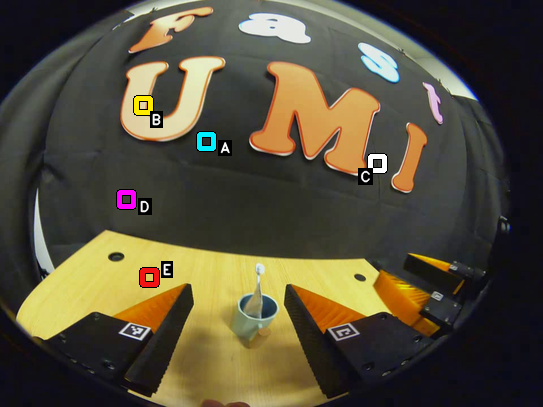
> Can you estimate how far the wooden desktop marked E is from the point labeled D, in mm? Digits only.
298
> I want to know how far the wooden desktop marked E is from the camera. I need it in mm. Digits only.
372
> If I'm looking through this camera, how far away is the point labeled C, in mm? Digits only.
536
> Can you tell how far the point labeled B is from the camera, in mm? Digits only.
348
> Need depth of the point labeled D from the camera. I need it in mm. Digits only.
449
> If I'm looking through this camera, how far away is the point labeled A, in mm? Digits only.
435
